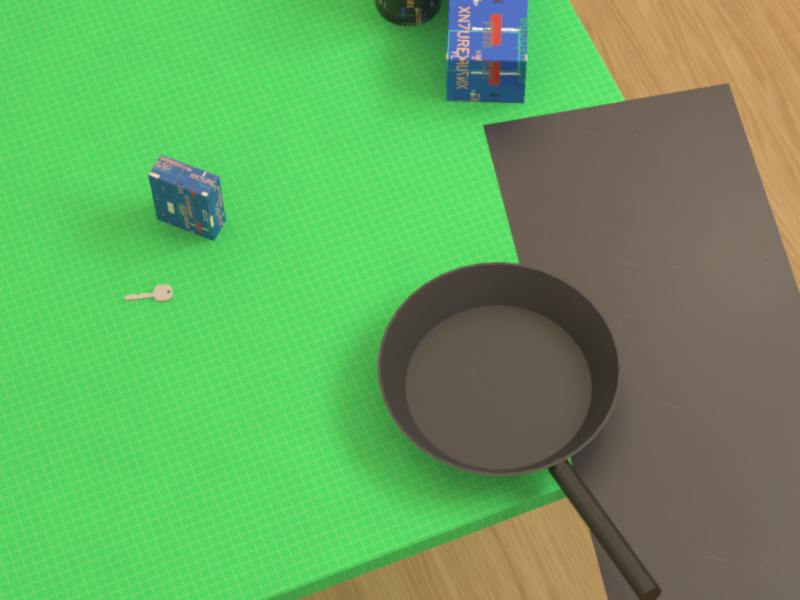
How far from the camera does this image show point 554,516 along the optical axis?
277.7cm

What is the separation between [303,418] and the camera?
7.138 ft

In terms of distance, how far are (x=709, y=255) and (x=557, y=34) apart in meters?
0.32

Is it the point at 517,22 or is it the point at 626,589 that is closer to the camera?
the point at 626,589

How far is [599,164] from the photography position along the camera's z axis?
7.625ft

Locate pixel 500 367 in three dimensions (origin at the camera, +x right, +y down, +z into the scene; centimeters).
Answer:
(10.1, 6.8, 219.7)

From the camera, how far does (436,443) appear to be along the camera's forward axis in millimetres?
2155

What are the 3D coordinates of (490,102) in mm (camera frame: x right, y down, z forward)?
(98, -214, 2368)

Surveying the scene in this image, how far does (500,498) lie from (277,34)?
24.12 inches

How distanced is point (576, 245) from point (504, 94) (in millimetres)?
196

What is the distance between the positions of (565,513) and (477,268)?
2.154 feet

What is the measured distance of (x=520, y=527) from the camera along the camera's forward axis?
9.087ft

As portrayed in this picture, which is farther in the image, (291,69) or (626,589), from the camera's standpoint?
(291,69)

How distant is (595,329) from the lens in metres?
2.19

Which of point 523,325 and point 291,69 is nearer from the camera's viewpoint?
point 523,325

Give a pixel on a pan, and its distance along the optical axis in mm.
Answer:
(508, 382), 2188 mm

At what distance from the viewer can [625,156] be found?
2329 mm

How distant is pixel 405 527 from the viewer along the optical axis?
211.4 cm
